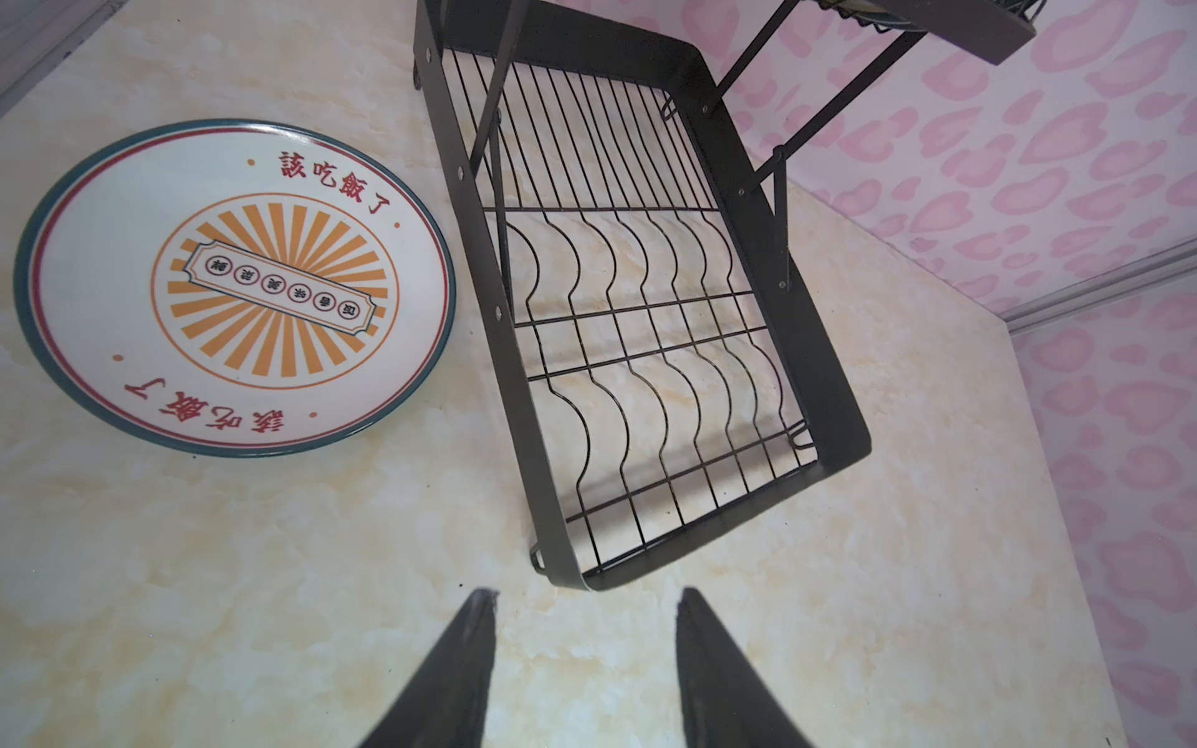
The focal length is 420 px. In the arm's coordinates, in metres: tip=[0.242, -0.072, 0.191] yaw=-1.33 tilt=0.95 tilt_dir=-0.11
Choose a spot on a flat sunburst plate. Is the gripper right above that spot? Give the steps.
Flat sunburst plate: pixel (235, 288)
Spot straight below the gripper: (450, 581)
Error right in the image: about -0.142 m
Error up in the image: about 0.149 m
Image right, in the arm's axes = (cos(yaw), sin(yaw)) = (cos(-1.33), sin(-1.33)) = (0.238, -0.971)
Image up, in the arm's axes = (-sin(yaw), cos(yaw)) = (0.971, 0.238)
Move = error right * image right + error up * image up = -0.142 * (0.238, -0.971) + 0.149 * (0.971, 0.238) = (0.111, 0.173) m
Target = tip + move = (0.242, -0.072) + (0.111, 0.173) = (0.353, 0.101) m
Length of the move = sqrt(0.111^2 + 0.173^2) = 0.206 m
Lined up (within 0.02 m)? 0.206 >= 0.02, so no
